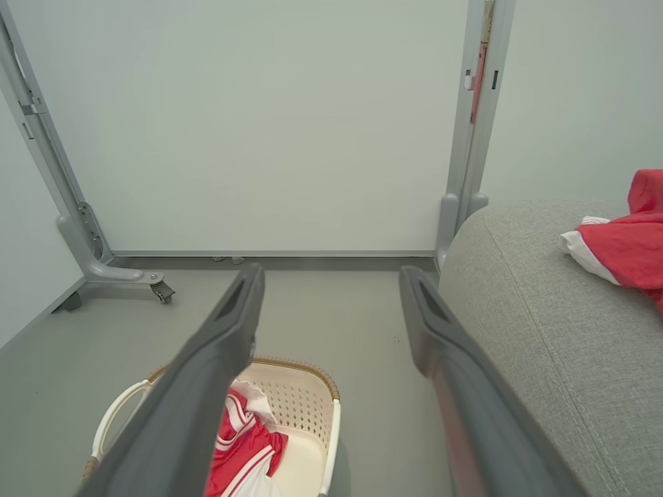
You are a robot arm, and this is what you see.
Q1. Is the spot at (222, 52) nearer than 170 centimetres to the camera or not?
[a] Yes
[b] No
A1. a

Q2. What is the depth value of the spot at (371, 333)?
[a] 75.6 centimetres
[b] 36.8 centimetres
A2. a

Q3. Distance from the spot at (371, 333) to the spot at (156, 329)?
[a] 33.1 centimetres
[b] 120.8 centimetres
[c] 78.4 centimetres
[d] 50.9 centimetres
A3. d

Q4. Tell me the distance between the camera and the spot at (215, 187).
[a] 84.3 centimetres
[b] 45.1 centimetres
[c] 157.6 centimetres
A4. a

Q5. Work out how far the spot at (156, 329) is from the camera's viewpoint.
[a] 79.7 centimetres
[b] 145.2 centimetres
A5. a

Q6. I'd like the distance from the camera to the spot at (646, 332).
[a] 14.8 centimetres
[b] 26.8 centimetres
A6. b

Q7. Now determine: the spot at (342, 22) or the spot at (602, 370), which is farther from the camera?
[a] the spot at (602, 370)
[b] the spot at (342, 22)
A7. b

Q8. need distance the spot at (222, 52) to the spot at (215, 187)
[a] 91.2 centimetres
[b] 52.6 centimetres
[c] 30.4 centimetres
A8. c

